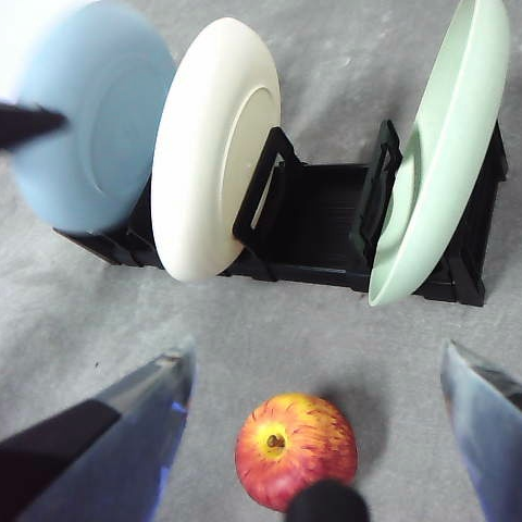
How far away along the pointing direction is the pale green plate at pixel (459, 106) from the gripper fingertips (inches)? Roughly is fine. Just the number.
4
How far away along the pointing direction is the apple at pixel (295, 443) from the gripper fingertips (inches)? Roughly is fine. Just the number.
4
How far away along the pointing direction is the blue plate at pixel (101, 70) from the gripper fingertips (inches)? Roughly is fine. Just the number.
10
need to line up on the apple at pixel (295, 443), how much each way
(Unit: inches) Roughly is fine.
1 left, 5 down
How much up or down, in end-effector terms, separates the jaws' aim from the blue plate at pixel (101, 70) (inches)? Roughly is fine.
3 up
State the lateral offset of the blue plate at pixel (101, 70) with respect to the gripper tips. (Unit: inches) Roughly is fine.
6 left
